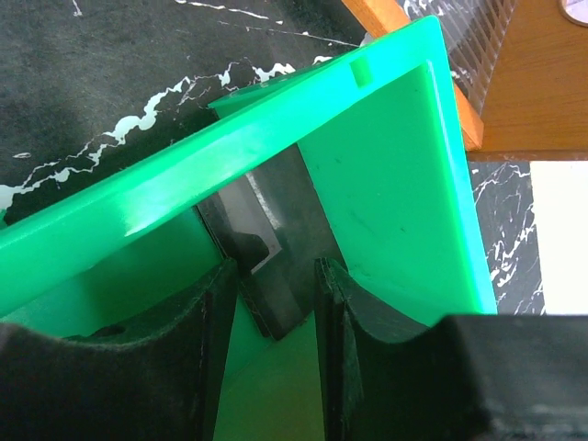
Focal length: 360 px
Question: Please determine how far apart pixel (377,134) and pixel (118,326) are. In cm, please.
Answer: approximately 9.7cm

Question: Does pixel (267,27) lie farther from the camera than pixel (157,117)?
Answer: yes

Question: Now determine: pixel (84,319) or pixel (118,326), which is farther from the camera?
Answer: pixel (84,319)

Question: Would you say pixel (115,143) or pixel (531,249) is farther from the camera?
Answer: pixel (531,249)

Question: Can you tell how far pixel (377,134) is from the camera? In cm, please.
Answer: approximately 12.4cm

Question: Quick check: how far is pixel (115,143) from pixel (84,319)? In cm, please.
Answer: approximately 6.3cm

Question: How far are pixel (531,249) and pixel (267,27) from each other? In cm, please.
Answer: approximately 33.2cm

